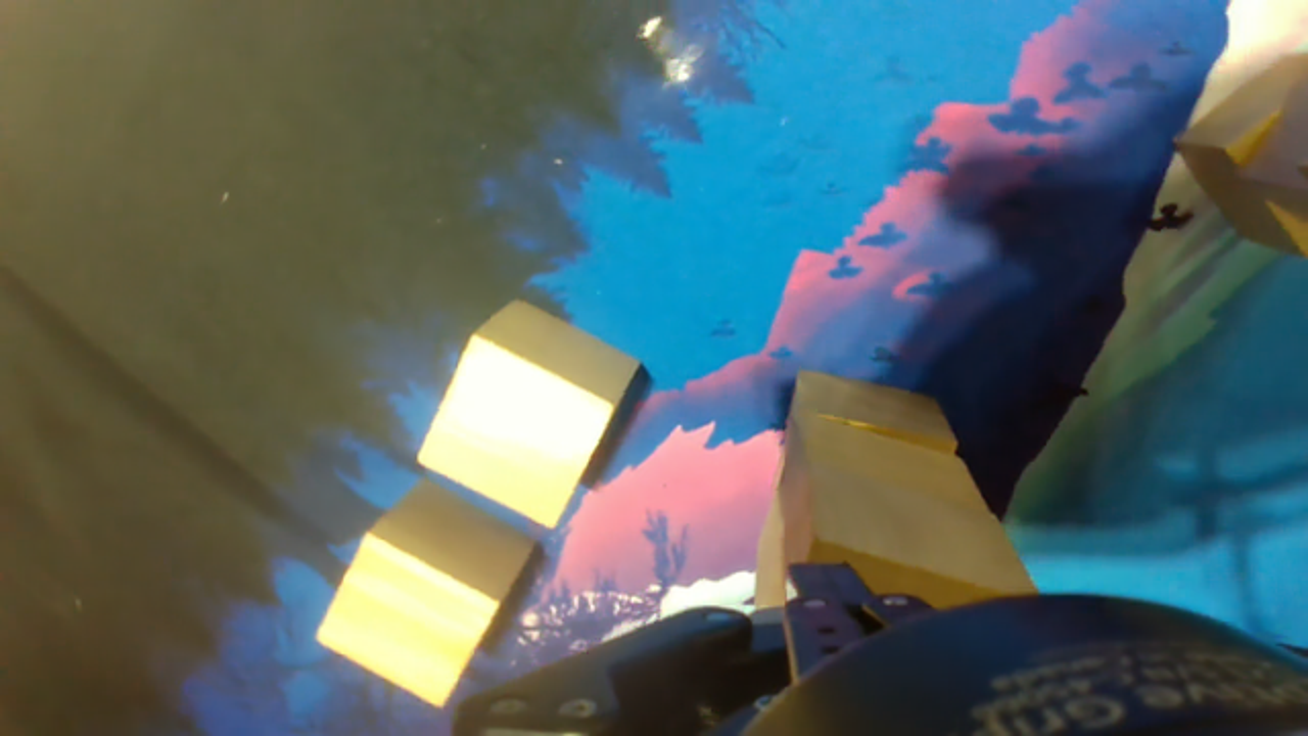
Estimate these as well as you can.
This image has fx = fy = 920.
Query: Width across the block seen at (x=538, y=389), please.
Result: 6.0 centimetres
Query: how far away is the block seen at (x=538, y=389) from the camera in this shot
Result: 34.6 centimetres
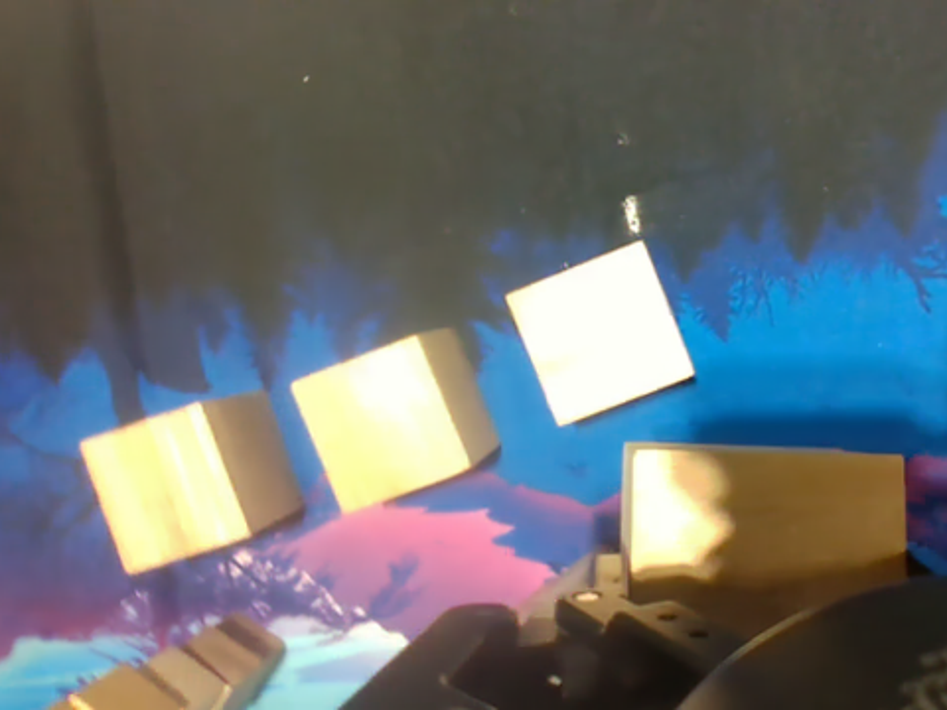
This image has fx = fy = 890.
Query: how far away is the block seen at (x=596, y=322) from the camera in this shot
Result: 36.1 centimetres
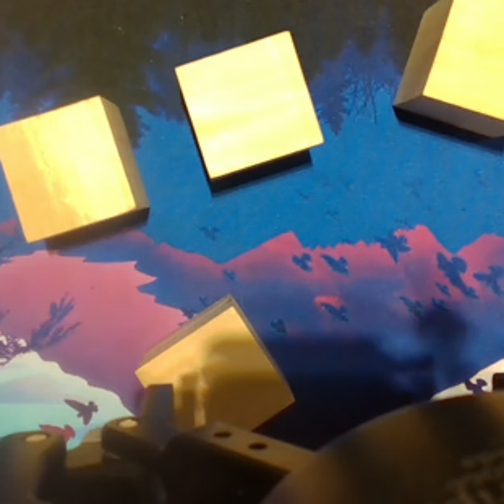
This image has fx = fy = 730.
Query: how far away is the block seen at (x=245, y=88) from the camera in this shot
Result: 36.7 centimetres
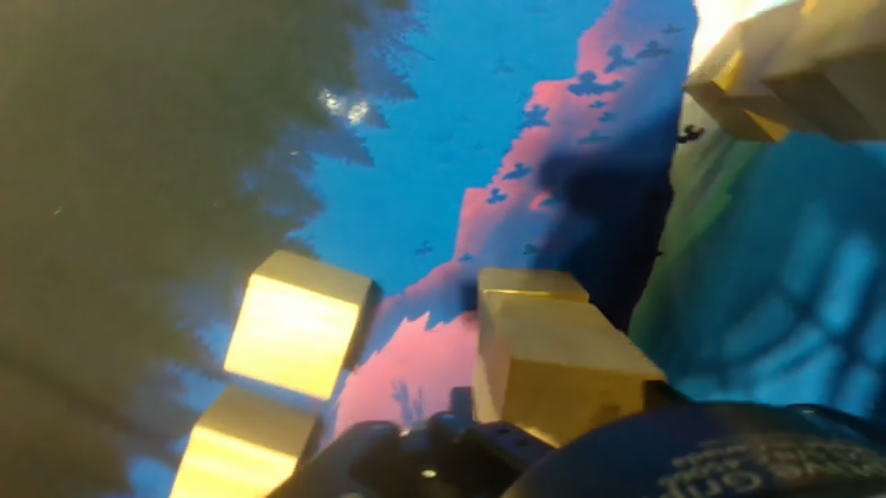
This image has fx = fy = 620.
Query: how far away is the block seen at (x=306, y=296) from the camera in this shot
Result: 33.9 centimetres
